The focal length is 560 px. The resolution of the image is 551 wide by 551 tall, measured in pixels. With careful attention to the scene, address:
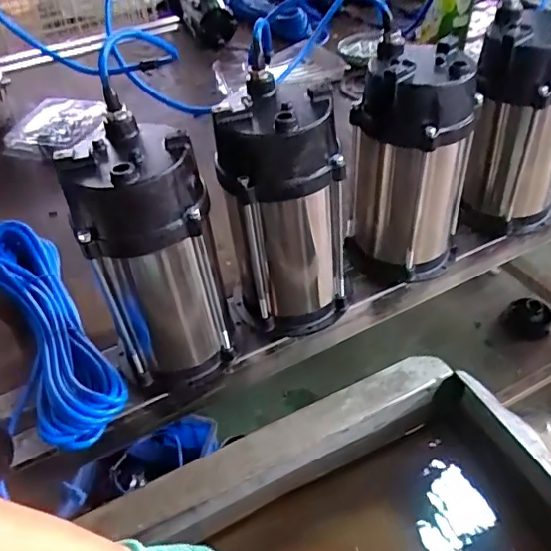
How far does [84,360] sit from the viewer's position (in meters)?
0.589

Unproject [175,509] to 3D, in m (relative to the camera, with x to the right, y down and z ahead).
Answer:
(-0.092, 0.215, 0.513)

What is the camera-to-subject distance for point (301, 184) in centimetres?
51.1

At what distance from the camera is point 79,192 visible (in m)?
0.458

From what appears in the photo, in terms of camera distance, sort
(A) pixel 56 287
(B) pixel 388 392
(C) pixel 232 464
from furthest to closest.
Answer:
(A) pixel 56 287, (B) pixel 388 392, (C) pixel 232 464

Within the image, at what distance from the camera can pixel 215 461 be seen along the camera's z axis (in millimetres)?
538

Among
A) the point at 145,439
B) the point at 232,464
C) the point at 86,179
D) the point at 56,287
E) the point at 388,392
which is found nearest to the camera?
the point at 86,179

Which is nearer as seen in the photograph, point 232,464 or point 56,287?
point 232,464

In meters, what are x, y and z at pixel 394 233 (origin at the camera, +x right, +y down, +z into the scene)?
(0.141, -0.050, 0.665)

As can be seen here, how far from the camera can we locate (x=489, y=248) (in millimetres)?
736

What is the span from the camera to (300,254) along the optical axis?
0.610 m

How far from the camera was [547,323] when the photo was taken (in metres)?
1.559

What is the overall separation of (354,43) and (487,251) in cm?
64.6

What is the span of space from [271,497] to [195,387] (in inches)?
5.47

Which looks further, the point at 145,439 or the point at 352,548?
the point at 145,439

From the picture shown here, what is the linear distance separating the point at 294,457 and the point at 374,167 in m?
0.331

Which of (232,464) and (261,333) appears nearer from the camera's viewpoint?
(232,464)

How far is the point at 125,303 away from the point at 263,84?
250 millimetres

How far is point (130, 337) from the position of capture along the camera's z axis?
22.57 inches

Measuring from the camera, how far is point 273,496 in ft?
1.906

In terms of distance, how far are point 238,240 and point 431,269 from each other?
0.816 ft

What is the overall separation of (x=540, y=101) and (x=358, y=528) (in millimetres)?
522

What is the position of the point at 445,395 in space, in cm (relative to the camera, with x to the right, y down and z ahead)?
(18.6, 13.1, 61.3)
